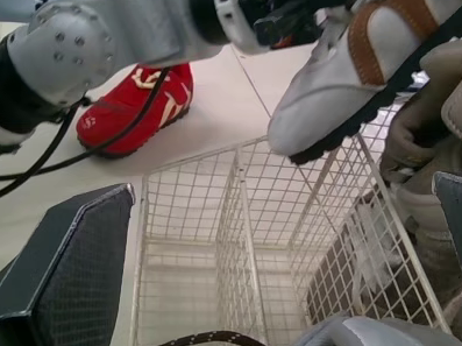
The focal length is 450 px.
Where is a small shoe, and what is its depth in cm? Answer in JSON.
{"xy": [105, 120], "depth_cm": 46.8}
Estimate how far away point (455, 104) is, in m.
0.179
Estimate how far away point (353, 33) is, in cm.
20.6
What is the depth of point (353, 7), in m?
0.214
